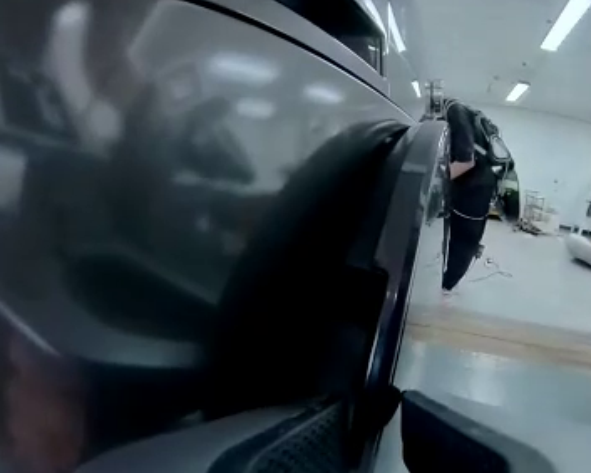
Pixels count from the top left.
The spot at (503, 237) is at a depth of 3.164 m.
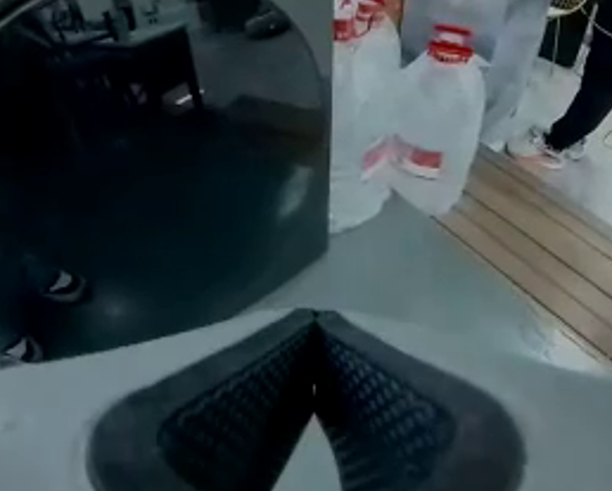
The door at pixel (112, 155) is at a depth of 0.360 m.
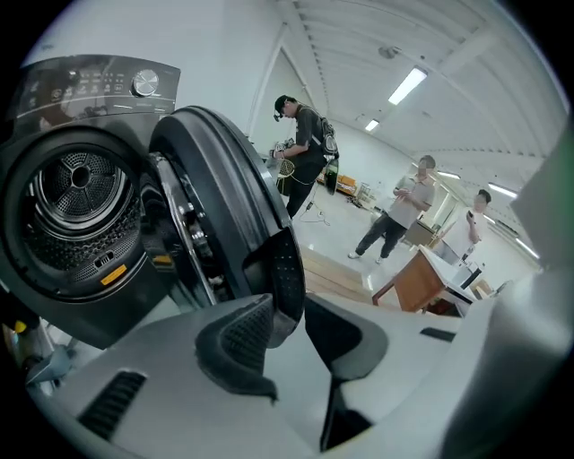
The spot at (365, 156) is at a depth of 4.437 m.
